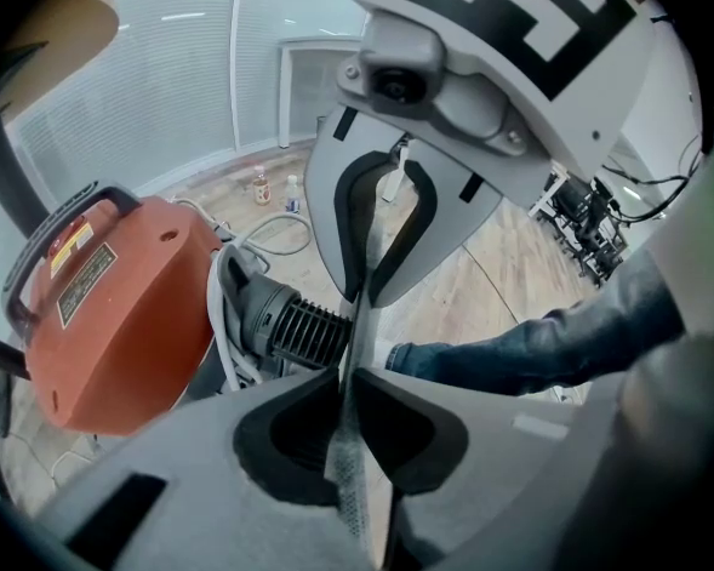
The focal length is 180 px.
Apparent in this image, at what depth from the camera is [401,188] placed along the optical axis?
1102mm

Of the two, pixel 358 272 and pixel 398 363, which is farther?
pixel 398 363

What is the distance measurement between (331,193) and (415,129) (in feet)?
0.20

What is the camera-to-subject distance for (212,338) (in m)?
0.10

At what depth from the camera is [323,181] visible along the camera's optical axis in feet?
0.34

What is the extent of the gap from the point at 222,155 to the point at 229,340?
52.90 inches

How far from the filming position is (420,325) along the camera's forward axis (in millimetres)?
614

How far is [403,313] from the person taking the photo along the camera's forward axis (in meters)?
0.62

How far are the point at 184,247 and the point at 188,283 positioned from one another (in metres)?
0.02

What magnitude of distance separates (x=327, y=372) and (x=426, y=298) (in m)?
0.66

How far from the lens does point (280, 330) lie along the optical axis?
115 mm

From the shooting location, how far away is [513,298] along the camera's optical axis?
84.7cm

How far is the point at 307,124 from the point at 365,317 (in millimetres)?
1742

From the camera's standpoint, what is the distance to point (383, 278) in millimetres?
123

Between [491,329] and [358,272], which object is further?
[491,329]

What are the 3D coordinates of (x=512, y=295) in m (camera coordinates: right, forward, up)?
(0.867, 0.859, -0.061)

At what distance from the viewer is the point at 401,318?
612 mm

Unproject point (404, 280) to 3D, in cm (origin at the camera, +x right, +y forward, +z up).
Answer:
(3.2, 12.0, 0.3)

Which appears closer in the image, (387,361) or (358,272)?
(358,272)

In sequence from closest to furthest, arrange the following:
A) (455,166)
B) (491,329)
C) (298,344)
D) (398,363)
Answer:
(455,166) < (298,344) < (398,363) < (491,329)

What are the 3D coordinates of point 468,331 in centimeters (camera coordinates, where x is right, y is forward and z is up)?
(43.6, 65.1, -18.2)

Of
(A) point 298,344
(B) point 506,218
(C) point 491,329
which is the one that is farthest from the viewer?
(B) point 506,218

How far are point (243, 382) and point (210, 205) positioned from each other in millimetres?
905
